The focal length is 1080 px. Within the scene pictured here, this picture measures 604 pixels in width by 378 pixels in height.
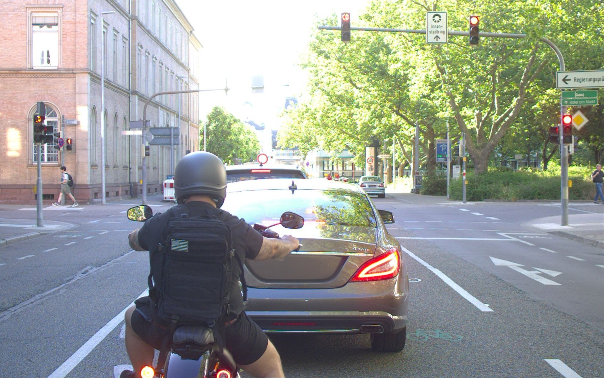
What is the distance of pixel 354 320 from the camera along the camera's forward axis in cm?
787

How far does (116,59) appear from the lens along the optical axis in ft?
177

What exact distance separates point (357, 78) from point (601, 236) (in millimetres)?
52122

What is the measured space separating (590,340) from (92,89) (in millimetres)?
40643

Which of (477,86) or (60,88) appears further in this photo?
(477,86)

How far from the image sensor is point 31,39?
48338 mm

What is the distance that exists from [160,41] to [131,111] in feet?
35.6

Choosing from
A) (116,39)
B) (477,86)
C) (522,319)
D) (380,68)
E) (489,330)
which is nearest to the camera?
(489,330)

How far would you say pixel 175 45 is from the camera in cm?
7390

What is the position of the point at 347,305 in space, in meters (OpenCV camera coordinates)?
(0.35, 0.87, 7.90)

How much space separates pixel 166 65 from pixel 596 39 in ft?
101

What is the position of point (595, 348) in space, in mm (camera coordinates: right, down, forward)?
(2587, 1419, 9430)

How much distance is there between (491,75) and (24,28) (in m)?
21.8

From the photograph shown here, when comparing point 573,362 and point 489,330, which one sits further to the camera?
point 489,330

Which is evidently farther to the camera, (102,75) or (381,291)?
(102,75)

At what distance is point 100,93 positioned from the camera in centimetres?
4919

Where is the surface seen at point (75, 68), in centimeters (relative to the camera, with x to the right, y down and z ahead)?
(-1006, -518, 4819)

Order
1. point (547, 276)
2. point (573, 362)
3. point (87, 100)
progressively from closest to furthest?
point (573, 362) < point (547, 276) < point (87, 100)

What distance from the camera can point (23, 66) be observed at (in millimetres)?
48268

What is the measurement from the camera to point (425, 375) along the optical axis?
26.4 feet

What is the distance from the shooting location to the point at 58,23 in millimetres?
48441

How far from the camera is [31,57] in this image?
48342mm

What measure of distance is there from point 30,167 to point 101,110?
408 cm
